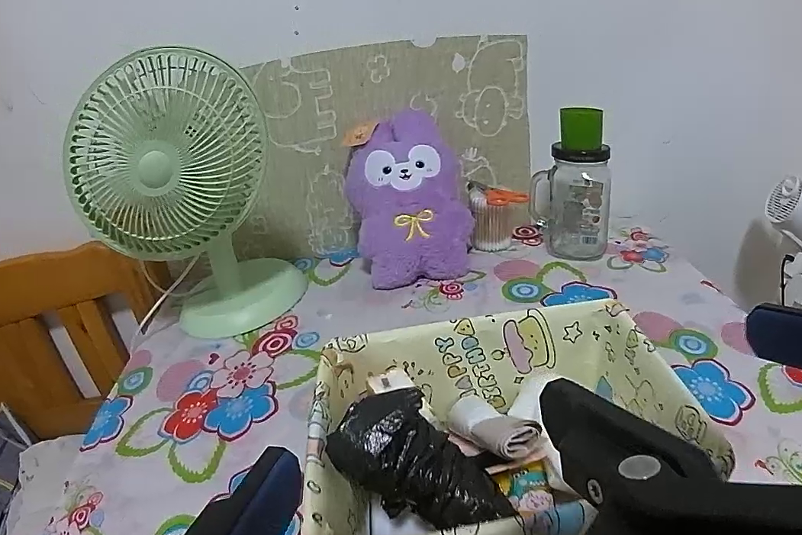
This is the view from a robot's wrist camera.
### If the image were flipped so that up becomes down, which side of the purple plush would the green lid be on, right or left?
right

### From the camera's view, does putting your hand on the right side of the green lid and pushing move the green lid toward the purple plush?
yes

